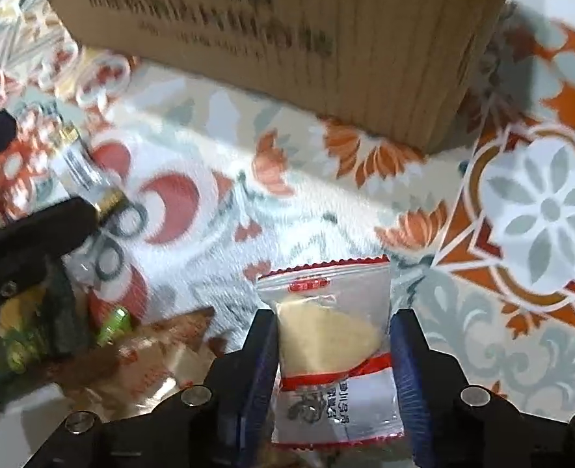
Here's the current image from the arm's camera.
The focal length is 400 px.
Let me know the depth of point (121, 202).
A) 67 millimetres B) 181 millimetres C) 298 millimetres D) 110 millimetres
B)
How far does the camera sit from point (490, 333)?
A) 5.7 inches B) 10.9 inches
A)
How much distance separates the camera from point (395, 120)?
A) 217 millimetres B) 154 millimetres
B)
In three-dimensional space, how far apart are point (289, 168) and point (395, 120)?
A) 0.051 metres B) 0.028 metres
A)
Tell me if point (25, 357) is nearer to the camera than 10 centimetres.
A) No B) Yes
A)
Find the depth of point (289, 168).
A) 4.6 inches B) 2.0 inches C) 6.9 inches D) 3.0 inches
C)
